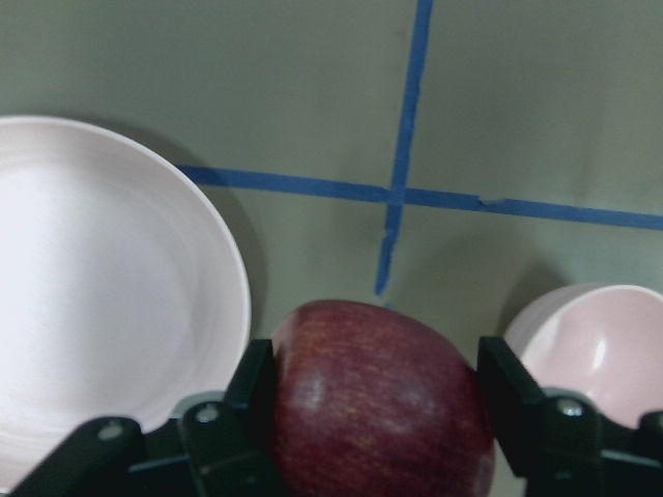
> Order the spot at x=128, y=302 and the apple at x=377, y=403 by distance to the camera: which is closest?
apple at x=377, y=403
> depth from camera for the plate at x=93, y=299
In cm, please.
26.5
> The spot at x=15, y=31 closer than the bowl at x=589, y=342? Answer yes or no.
yes
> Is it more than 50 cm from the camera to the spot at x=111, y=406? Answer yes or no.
no
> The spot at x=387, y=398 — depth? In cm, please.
12.3
